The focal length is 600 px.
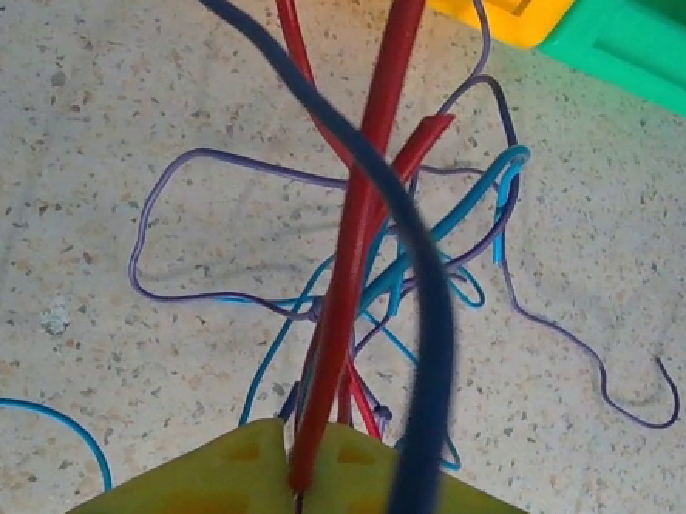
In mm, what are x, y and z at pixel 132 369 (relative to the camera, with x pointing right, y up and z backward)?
(-63, -33, -174)

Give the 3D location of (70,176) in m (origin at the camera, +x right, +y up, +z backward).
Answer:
(-0.080, 0.024, -0.170)

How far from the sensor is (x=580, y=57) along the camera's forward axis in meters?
0.23

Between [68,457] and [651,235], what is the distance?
258 millimetres

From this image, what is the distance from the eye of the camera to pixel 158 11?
0.19m

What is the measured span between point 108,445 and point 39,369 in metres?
0.03

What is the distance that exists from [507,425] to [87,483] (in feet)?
0.50

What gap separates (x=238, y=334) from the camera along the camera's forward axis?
7.50 inches

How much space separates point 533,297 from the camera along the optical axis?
250 mm

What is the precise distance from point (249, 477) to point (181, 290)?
0.12m

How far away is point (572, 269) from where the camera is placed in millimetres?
261

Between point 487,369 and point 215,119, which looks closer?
point 215,119

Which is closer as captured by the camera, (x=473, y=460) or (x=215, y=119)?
(x=215, y=119)

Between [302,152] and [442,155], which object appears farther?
[442,155]

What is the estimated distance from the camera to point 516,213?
250 millimetres

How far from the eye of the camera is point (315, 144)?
0.686 feet

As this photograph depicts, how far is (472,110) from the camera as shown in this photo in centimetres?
24.3

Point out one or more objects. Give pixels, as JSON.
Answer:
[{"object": "red cable", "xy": [356, 213]}, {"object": "dark blue cable", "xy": [436, 311]}]
